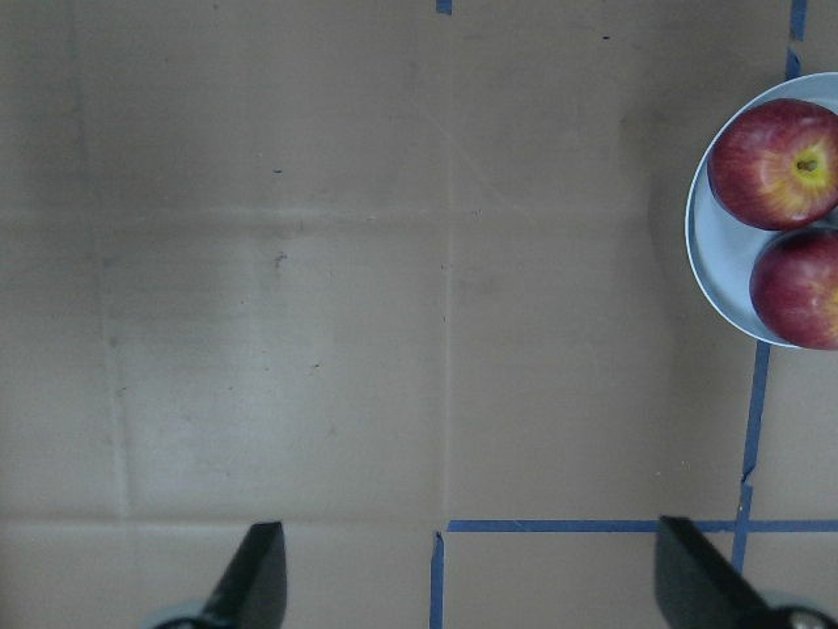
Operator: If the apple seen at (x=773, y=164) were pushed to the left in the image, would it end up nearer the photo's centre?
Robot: Yes
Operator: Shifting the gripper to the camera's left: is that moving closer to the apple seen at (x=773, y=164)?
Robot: No
